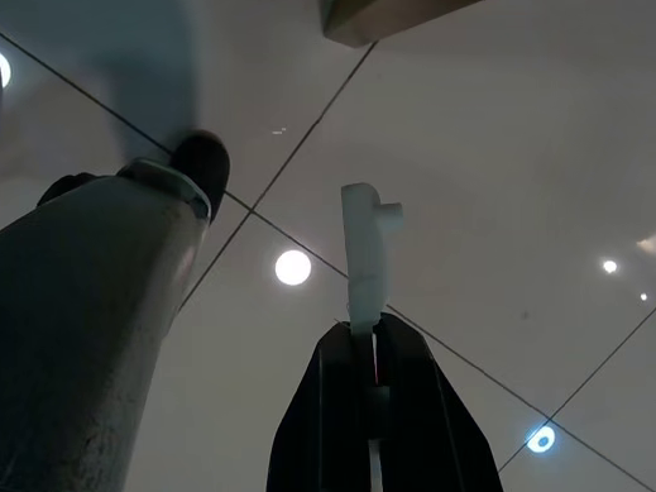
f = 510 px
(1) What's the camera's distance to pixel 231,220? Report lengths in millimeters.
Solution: Maybe 630 mm.
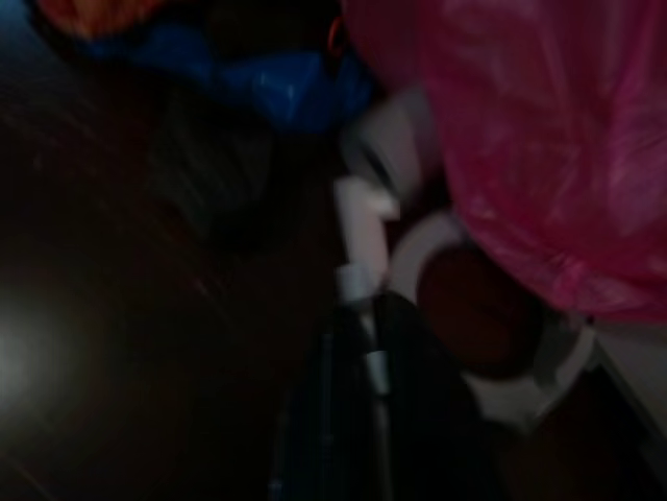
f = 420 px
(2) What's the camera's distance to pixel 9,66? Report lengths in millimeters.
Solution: Maybe 145 mm.
